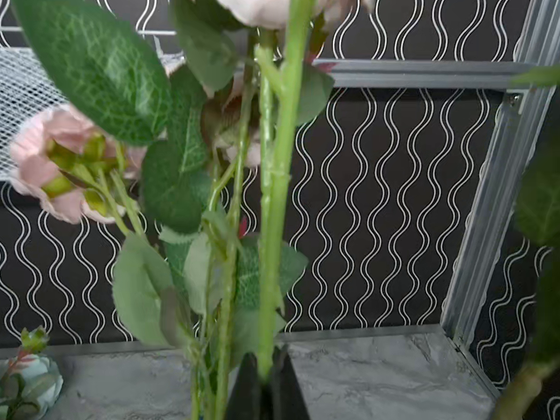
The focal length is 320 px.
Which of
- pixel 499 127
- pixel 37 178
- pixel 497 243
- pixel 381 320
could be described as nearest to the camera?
pixel 37 178

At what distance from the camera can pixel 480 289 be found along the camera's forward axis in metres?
0.548

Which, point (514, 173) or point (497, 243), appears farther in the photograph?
point (497, 243)

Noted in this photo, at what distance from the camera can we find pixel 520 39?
423mm

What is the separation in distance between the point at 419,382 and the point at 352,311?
13.5 centimetres

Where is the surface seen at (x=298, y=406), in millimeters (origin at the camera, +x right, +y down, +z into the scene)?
(4, 41, 74)

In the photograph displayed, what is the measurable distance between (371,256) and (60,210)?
0.451 m

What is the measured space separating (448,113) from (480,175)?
115 millimetres

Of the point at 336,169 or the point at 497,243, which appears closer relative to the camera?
the point at 336,169

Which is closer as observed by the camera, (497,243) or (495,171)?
(495,171)

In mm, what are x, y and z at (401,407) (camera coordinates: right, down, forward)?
(162, 247, 450)

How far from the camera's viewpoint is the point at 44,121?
17.5cm

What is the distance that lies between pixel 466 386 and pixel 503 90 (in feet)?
1.280

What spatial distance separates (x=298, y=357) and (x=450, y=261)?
296 millimetres

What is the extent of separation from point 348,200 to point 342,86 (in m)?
0.170

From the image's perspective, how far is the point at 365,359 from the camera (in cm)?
51.4

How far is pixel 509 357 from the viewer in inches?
20.14

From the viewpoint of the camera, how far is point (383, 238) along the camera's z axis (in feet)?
1.719

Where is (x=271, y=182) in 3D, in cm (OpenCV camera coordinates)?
(-0.3, -0.7, 8.6)

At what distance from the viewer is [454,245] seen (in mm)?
545

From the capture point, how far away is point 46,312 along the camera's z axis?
497 mm

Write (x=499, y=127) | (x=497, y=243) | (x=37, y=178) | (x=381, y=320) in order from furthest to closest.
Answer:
(x=381, y=320) → (x=497, y=243) → (x=499, y=127) → (x=37, y=178)

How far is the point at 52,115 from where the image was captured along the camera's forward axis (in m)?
0.176
